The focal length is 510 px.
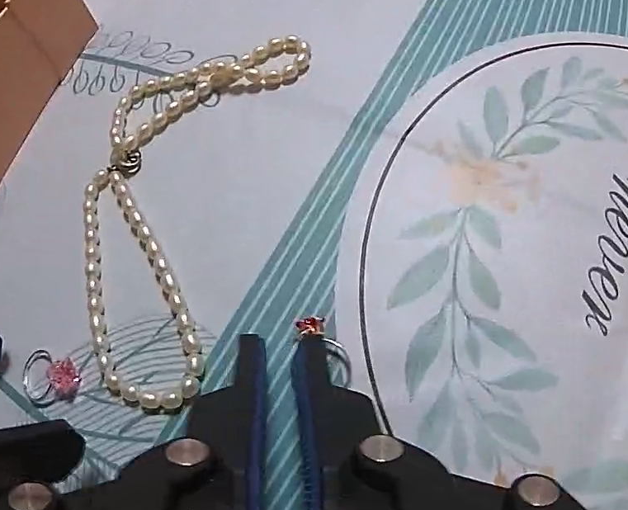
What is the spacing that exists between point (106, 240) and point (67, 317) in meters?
0.029

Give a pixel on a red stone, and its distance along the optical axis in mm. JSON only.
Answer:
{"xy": [310, 326], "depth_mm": 135}

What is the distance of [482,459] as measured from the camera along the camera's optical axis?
0.116 metres

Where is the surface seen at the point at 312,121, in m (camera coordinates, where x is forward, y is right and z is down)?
(0.165, 0.000, -0.044)

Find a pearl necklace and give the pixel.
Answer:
(142,230)

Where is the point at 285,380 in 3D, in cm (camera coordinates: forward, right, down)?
(13.2, -0.7, 3.3)

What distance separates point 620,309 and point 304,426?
0.096 m

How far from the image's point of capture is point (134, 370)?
0.138 m

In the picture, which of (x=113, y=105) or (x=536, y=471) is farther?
(x=113, y=105)

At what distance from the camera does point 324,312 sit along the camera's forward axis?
0.138m

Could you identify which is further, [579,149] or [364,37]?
[364,37]

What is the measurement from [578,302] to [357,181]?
7.5cm

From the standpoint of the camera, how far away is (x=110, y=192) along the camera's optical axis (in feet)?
0.544

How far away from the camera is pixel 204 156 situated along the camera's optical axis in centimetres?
16.6

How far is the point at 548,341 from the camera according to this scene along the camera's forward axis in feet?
0.412

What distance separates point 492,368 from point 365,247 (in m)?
0.050

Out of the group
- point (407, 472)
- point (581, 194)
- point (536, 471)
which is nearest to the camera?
point (407, 472)

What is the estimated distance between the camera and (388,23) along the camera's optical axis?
181 millimetres

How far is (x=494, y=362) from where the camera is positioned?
0.126m
